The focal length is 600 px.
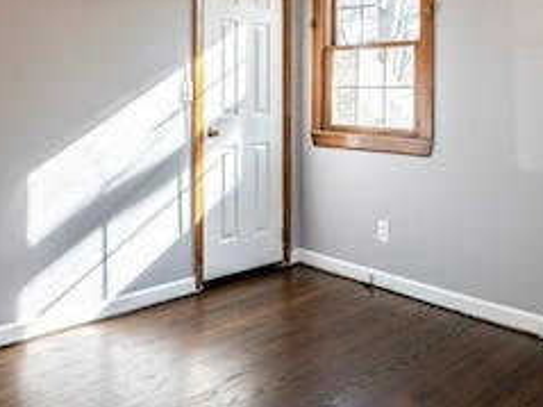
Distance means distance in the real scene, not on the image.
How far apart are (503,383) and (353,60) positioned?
2141 mm

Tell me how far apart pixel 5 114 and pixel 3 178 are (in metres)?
0.31

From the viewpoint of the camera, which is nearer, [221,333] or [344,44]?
[221,333]

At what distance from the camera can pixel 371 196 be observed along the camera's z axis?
3.83 metres

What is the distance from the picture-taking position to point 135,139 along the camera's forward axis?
349 centimetres

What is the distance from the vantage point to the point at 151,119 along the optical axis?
3.53 metres

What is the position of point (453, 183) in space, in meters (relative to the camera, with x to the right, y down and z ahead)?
(1.04, -0.12, 3.32)

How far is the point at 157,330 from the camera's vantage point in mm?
3358

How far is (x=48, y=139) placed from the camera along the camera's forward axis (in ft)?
10.5

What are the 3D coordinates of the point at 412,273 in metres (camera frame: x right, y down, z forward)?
(0.86, 0.40, 3.65)

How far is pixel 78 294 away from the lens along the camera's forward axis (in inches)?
136

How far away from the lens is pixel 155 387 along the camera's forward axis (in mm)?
2758

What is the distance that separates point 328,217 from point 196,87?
126 centimetres

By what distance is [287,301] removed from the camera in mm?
3687

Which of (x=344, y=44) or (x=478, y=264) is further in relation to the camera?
(x=344, y=44)

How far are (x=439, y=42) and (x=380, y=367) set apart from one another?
68.4 inches

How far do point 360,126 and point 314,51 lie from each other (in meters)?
0.63

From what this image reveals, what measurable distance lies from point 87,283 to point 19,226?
0.48 meters

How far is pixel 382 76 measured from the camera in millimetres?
3678

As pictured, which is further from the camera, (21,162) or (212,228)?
(212,228)

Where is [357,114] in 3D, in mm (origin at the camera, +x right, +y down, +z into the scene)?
(584, -597, 3905)
